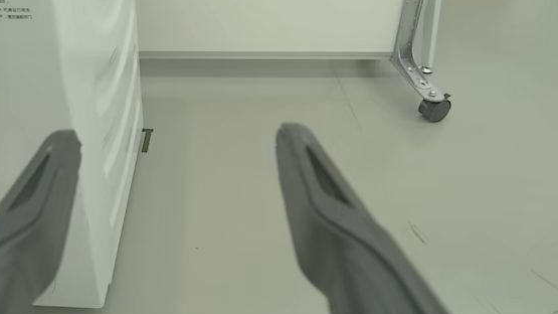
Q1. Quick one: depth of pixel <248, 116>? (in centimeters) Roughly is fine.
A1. Depth: 104 cm.

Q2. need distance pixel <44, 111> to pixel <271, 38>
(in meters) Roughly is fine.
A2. I'd say 0.75 m.

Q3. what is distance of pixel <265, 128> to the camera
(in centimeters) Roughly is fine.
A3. I'd estimate 101 cm.

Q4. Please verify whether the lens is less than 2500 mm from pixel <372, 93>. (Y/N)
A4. Y

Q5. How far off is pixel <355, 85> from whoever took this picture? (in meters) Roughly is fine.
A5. The camera is 1.18 m from pixel <355, 85>.

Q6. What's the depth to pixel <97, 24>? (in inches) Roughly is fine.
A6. Roughly 20 in from the viewpoint.

